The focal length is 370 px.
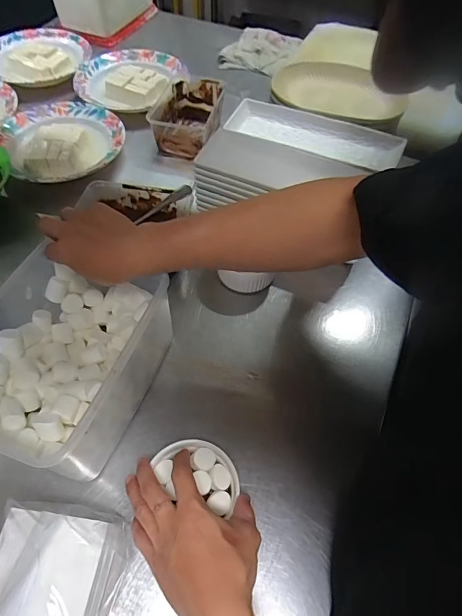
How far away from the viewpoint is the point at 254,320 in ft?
1.87

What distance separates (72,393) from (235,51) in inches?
38.03

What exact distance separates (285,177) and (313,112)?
13.9 cm

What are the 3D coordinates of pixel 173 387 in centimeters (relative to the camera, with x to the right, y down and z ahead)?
(-7.7, 10.8, 47.9)

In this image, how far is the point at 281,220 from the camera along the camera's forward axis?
1.163 feet

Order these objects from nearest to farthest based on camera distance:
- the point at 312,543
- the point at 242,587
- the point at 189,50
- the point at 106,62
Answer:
the point at 242,587 < the point at 312,543 < the point at 106,62 < the point at 189,50

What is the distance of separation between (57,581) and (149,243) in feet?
1.06

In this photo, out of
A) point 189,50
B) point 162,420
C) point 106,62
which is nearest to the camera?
point 162,420

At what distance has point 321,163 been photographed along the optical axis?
0.60m

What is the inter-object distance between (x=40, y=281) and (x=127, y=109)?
1.794 ft

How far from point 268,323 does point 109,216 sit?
27.7cm

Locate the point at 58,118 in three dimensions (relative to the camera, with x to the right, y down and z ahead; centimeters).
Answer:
(-36.3, -38.5, 81.5)

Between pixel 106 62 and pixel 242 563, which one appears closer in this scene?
pixel 242 563

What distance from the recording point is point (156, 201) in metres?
0.61

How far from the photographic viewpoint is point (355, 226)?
35.0 cm

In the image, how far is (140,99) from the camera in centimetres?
86.8

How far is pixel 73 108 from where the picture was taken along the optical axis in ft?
2.70

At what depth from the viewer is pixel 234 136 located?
62.6cm

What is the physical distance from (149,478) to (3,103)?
882mm

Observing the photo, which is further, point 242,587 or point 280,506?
point 280,506

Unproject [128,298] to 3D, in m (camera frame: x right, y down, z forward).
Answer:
(-0.133, -0.008, 0.476)

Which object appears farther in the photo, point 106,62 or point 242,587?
point 106,62

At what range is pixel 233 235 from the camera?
0.37 meters
